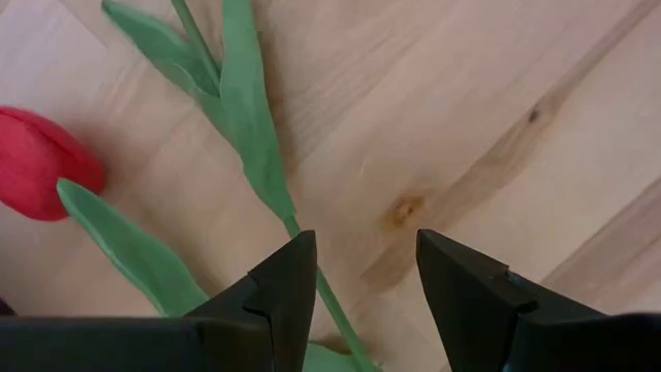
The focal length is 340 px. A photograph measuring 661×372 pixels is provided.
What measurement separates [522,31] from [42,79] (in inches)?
7.80

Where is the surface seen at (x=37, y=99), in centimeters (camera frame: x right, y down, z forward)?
(-13.1, -4.0, 14.6)

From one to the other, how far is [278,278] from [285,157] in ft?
0.239

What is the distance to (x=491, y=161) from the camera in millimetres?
127

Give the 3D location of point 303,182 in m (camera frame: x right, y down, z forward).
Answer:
(-0.012, -0.003, 0.136)

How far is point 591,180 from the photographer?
123mm

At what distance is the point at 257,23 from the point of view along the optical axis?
132mm

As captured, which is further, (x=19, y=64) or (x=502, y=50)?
(x=19, y=64)

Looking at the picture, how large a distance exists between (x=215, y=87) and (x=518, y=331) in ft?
0.415

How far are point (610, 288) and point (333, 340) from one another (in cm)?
10.9

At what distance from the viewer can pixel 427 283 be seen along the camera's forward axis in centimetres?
9.4

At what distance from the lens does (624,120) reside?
0.120 m

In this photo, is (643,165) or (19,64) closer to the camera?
(643,165)

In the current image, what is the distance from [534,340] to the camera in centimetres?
5.1

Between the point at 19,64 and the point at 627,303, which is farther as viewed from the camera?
the point at 19,64

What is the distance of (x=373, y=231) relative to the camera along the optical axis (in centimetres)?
13.5

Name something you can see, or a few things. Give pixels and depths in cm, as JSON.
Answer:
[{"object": "red tulip", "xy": [36, 163], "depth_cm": 12.4}, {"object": "thin green stem", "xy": [328, 298], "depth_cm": 13.5}]

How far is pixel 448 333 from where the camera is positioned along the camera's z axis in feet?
0.269
